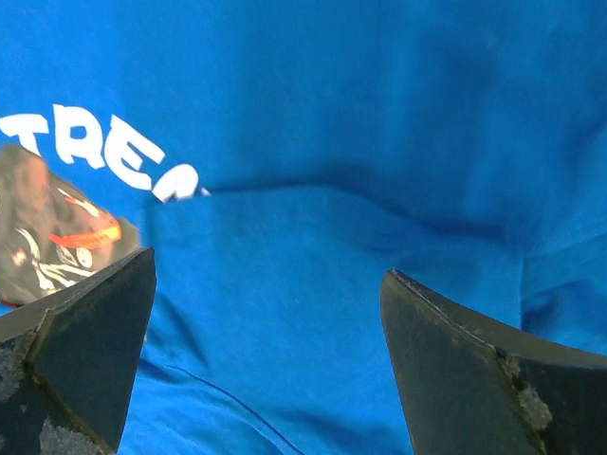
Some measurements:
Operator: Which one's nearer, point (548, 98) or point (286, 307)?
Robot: Point (548, 98)
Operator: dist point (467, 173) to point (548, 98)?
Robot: Approximately 3.6 cm
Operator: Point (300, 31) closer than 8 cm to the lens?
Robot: No
